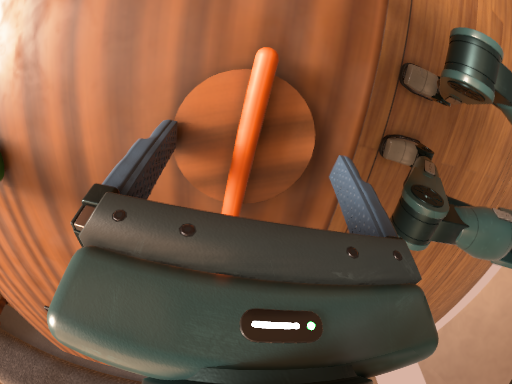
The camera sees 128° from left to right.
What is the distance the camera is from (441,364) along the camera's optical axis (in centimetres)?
253.2

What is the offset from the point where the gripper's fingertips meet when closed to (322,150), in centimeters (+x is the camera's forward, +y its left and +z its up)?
(2.0, -4.9, 0.3)

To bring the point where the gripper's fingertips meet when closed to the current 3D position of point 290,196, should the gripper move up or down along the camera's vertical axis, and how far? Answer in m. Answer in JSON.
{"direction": "down", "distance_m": 0.032}

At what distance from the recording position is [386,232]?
0.317 ft

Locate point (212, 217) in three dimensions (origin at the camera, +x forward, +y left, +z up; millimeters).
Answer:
(65, 13, -7)

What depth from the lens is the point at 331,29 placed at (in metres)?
0.12

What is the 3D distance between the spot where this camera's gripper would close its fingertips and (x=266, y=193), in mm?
40

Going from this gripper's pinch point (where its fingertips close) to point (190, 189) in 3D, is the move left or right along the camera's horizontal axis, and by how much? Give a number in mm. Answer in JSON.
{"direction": "left", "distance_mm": 54}

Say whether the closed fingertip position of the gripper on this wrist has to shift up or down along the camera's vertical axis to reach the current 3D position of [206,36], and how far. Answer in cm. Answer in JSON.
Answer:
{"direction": "up", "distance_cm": 6.9}

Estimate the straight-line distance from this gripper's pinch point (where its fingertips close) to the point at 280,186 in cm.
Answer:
3.8

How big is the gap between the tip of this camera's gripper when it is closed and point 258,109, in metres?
0.03

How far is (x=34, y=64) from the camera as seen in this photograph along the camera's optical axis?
0.325ft

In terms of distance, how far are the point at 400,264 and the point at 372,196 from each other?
5.9 cm

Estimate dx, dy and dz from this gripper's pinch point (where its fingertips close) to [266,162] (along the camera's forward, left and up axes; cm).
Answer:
(1.2, -0.6, -0.8)

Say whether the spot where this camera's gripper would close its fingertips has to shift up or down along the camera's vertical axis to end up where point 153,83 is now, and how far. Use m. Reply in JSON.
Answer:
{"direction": "up", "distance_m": 0.044}

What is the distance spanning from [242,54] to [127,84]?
8.0 centimetres

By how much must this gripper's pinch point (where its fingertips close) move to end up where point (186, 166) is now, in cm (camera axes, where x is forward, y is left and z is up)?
(0.7, 5.1, -1.0)

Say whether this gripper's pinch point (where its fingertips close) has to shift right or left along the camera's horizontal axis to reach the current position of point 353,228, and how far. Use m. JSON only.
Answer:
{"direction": "right", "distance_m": 0.052}

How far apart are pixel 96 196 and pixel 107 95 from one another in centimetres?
10.2

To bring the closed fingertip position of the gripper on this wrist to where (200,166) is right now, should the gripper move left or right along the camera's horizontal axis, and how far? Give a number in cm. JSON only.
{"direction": "left", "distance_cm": 4.1}
